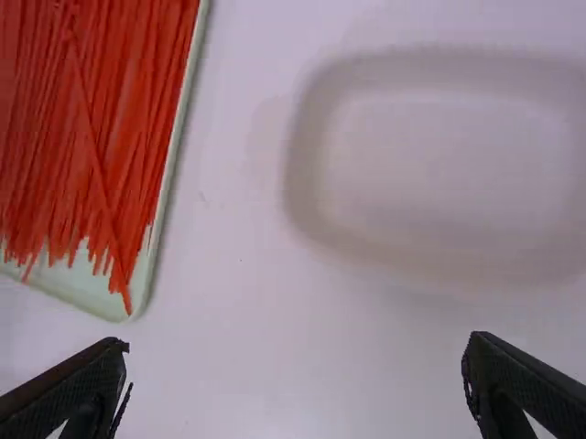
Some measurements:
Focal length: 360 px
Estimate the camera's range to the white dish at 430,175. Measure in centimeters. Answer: 24 centimeters
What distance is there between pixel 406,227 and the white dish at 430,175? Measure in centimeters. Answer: 4 centimeters
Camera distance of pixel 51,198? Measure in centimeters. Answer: 35 centimeters
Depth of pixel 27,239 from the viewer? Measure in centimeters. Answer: 36 centimeters
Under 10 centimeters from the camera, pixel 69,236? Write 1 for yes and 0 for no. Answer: 0
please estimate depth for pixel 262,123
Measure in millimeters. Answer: 285 millimeters
